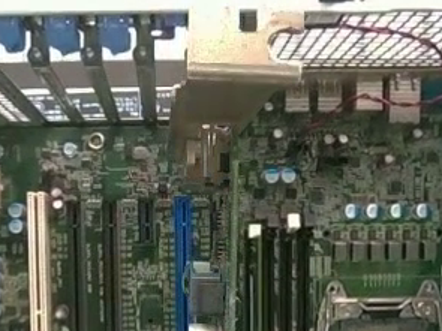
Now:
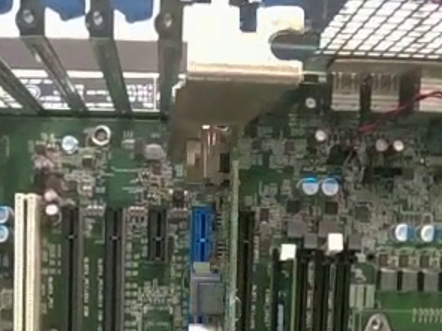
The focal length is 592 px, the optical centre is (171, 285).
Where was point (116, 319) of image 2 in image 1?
[114, 294]
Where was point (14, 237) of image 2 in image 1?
[27, 228]
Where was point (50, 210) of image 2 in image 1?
[56, 205]
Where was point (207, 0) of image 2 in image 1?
[171, 35]
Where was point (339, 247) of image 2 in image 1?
[297, 225]
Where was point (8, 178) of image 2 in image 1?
[20, 180]
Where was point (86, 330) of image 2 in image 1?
[90, 304]
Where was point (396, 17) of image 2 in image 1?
[323, 38]
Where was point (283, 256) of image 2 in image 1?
[251, 235]
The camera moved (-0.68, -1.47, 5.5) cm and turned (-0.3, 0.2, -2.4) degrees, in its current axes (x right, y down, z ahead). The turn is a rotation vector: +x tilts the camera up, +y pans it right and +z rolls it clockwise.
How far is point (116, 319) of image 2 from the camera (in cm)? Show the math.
In image 1: (114, 294)
Lens distortion: small
Without the rotation = (114, 294) rotated by (0.3, -0.2, 2.4) degrees = (112, 288)
Shift in y = 288 − 319 = -31 px
Pixels from centre = 288 − 285 = 3 px
Depth = (focal length × move down − pixels from centre × move ahead) ÷ shift = (592 × (-1.47) − 3 × 5.5) ÷ (-31) = (-870.24 − 16.5) ÷ (-31) = -886.74 ÷ (-31) = 28.6 cm
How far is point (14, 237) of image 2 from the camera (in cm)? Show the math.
In image 1: (27, 228)
Lens distortion: small
Without the rotation = (27, 228) rotated by (0.3, -0.2, 2.4) degrees = (27, 219)
Shift in y = 219 − 237 = -18 px
Pixels from centre = 219 − 285 = -66 px
Depth = (focal length × move down − pixels from centre × move ahead) ÷ shift = (592 × (-1.47) − (-66) × 5.5) ÷ (-18) = (-870.24 − (-363)) ÷ (-18) = -507.24 ÷ (-18) = 28.2 cm
